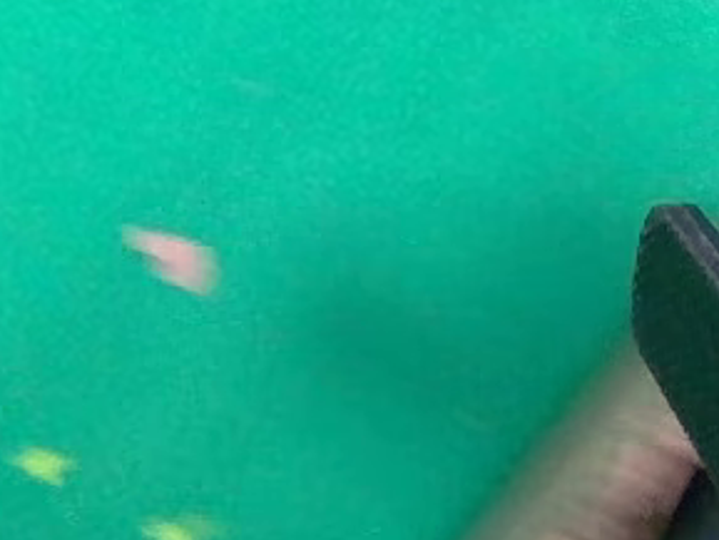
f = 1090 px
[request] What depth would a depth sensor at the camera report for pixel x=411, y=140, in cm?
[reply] Around 43.9 centimetres
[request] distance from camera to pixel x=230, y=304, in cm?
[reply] Around 44.0 centimetres
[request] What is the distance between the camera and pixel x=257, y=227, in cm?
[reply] Around 44.2 centimetres
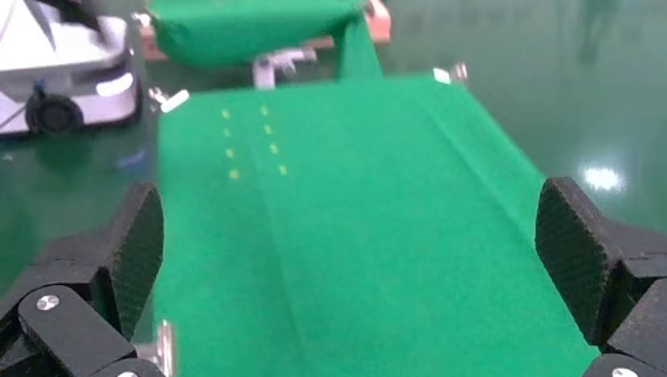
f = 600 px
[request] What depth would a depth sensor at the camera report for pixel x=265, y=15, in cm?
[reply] Around 145.4 centimetres
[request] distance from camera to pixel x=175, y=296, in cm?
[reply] Around 71.2 centimetres
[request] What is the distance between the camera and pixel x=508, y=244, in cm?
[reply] Around 77.5 centimetres
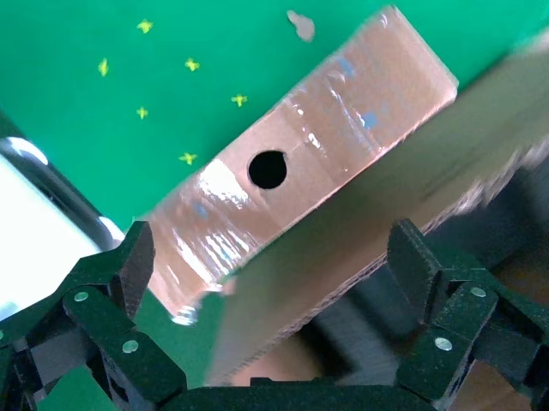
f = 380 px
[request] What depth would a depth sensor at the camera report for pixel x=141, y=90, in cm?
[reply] Around 40.3 centimetres
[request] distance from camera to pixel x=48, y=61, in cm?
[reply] Around 39.6 centimetres
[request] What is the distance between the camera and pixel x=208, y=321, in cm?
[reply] Around 48.4 centimetres
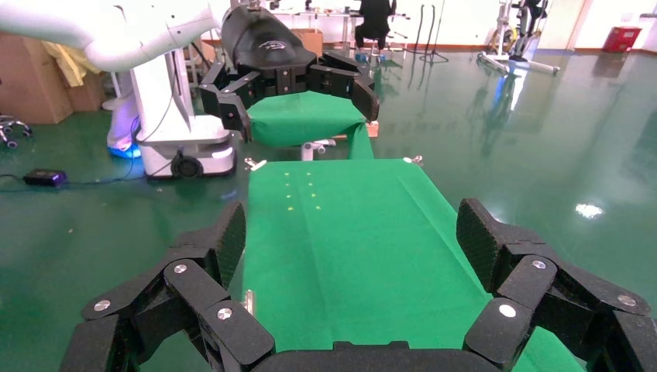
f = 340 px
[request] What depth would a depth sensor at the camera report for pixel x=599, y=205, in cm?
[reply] Around 192.0 centimetres
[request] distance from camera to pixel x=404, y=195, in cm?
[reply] Around 97.6 centimetres
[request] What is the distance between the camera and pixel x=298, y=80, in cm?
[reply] Around 30.8 centimetres
